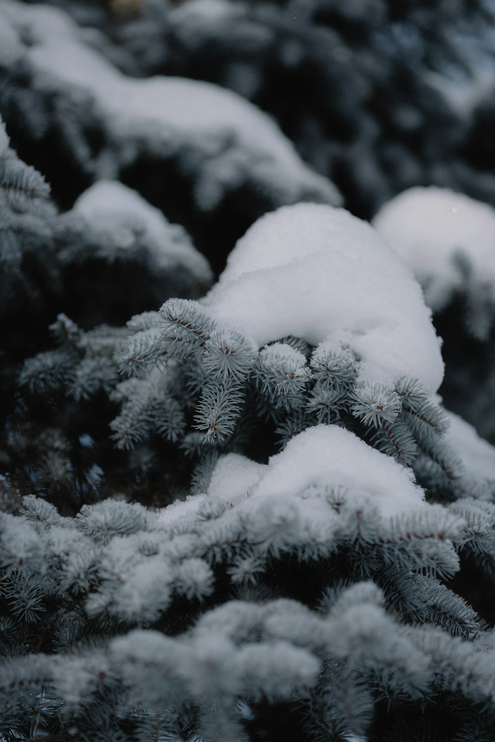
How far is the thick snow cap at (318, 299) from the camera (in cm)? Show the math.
Edge pixels: (202, 300), (442, 364)
Real size ≈ 19.5 cm
Size in pixels = √((442 − 202)² + (364 − 300)²) = 248 px
Focal length ≈ 1720 px
Distance = focal length × real size / size in pixels = 1720 × 19.5 / 248 = 135.2 cm
